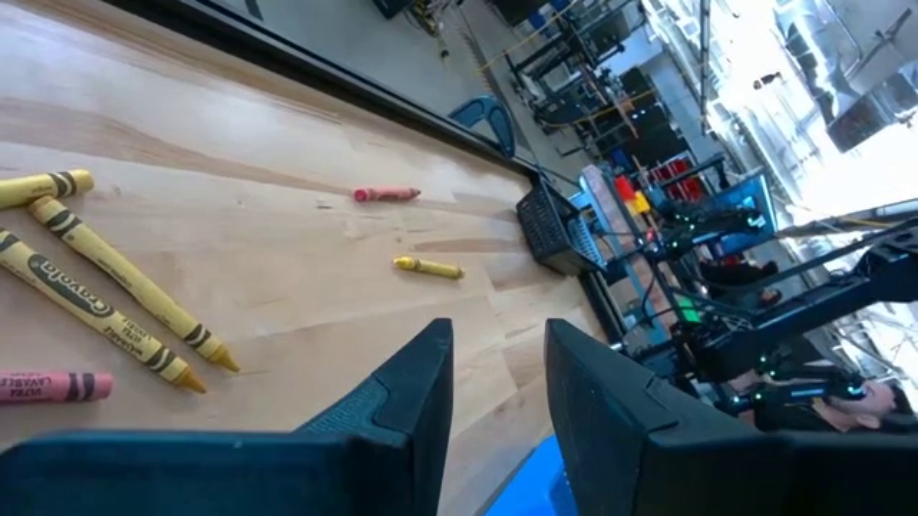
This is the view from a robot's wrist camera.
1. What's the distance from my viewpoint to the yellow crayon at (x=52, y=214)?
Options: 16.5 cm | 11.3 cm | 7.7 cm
16.5 cm
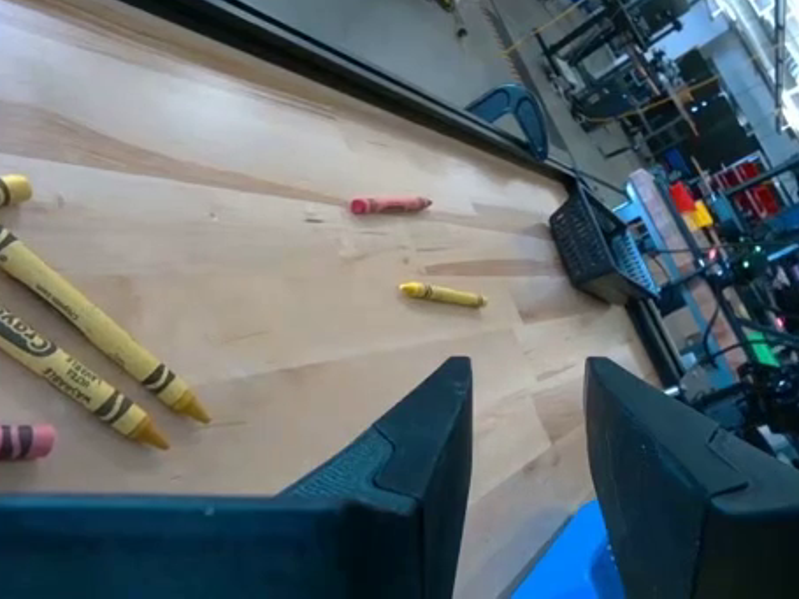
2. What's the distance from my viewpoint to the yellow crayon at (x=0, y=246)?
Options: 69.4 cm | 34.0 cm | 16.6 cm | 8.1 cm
16.6 cm
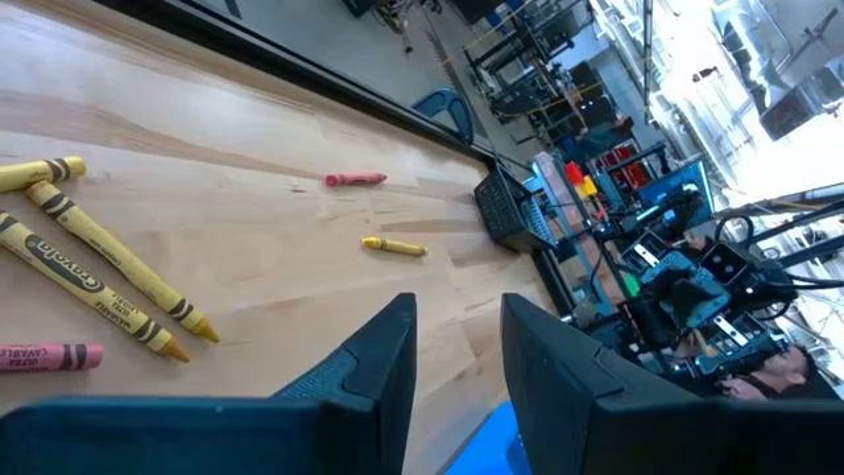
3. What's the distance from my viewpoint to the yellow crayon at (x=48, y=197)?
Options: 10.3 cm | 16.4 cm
16.4 cm
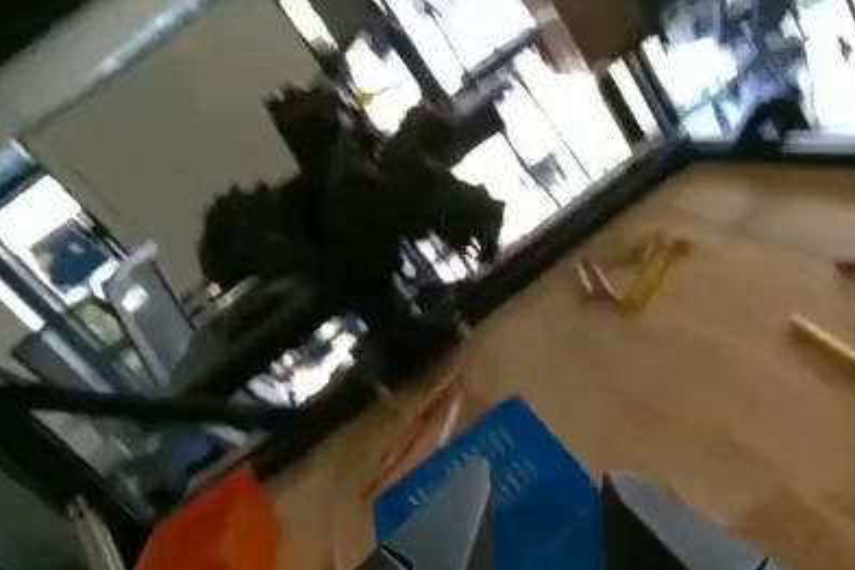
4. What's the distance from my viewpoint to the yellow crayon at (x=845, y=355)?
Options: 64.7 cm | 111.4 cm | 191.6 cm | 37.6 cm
37.6 cm
